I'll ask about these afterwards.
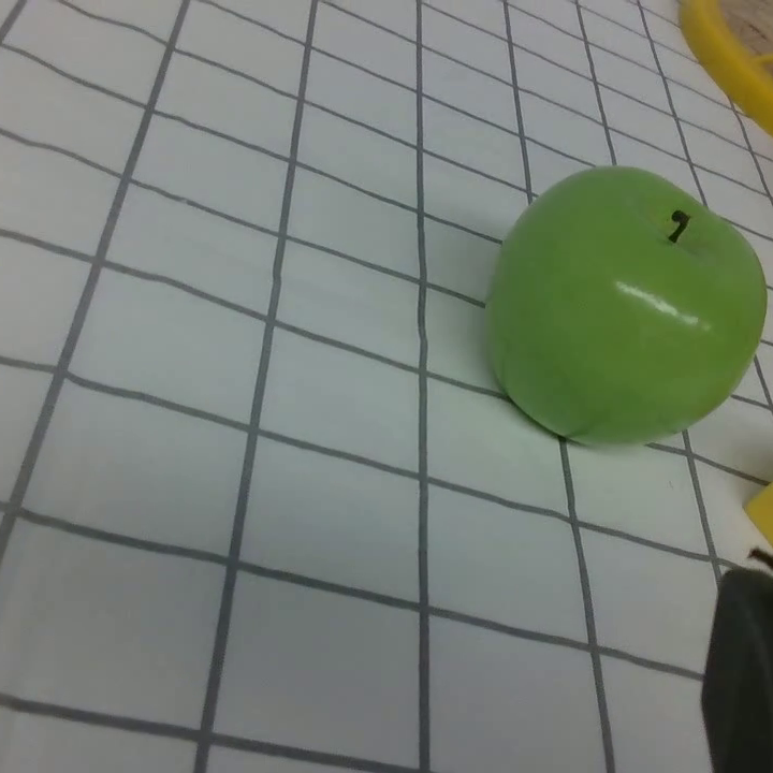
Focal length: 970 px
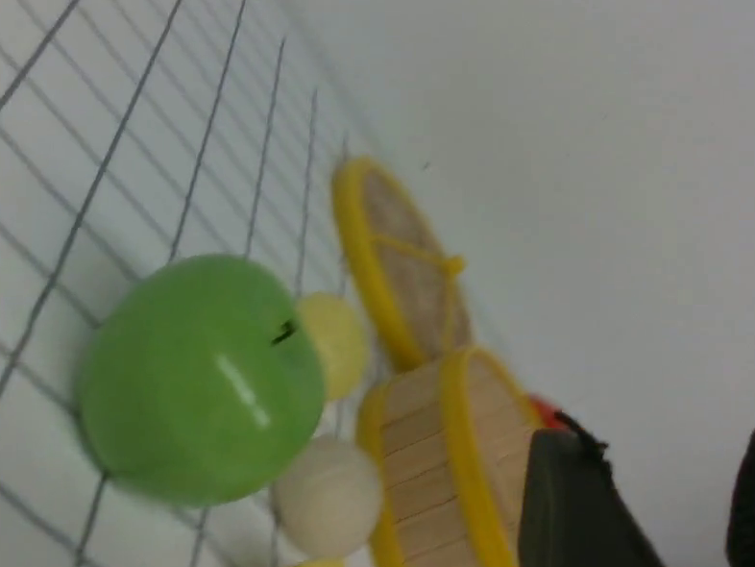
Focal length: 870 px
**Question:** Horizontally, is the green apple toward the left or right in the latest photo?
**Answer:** left

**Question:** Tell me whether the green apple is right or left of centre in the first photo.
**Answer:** right

